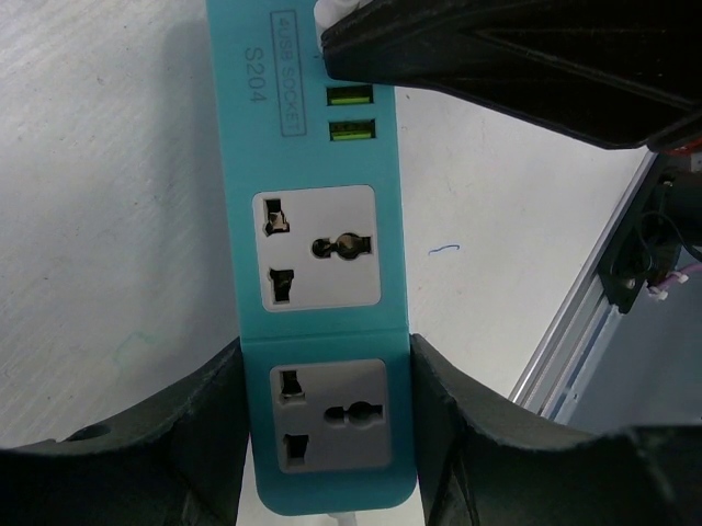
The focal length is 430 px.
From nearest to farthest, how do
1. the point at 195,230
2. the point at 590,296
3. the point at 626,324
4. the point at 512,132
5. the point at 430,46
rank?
1. the point at 430,46
2. the point at 195,230
3. the point at 512,132
4. the point at 590,296
5. the point at 626,324

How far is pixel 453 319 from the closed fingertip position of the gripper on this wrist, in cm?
10.9

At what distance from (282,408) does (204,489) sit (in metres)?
0.037

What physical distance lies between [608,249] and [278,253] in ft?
1.035

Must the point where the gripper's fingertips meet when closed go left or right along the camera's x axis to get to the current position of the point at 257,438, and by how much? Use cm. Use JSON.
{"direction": "left", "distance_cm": 2.1}

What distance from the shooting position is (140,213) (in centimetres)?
13.2

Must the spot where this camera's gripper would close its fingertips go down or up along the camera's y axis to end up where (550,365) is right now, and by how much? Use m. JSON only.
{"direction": "down", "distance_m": 0.049}

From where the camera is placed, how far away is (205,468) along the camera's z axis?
0.090 metres

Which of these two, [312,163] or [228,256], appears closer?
[312,163]

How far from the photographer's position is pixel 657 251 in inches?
14.70

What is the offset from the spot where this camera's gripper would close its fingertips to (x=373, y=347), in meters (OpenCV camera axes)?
(0.012, -0.001, -0.028)

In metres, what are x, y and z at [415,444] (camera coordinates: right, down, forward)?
(0.017, 0.053, 0.127)

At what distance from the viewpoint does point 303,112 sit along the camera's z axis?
0.369 feet

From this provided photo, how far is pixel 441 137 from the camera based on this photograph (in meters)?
0.206

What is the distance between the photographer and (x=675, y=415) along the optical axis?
20.79 inches

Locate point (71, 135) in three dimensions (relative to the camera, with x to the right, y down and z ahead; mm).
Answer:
(-80, -37, 118)

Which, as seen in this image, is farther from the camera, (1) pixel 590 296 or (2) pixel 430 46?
(1) pixel 590 296

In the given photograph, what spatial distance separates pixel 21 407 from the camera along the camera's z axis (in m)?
0.122

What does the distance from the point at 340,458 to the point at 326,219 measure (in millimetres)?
70

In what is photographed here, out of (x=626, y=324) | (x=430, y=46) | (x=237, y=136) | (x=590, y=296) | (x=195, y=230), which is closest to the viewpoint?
(x=430, y=46)

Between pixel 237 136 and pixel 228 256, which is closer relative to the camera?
pixel 237 136

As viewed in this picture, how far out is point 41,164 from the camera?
0.377ft

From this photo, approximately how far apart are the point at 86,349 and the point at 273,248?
0.069 m

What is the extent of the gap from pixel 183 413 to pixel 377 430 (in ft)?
0.205

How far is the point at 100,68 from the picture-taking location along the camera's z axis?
0.390 feet

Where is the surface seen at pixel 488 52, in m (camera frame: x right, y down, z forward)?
(0.029, -0.047, 0.093)

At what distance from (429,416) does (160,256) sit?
97mm
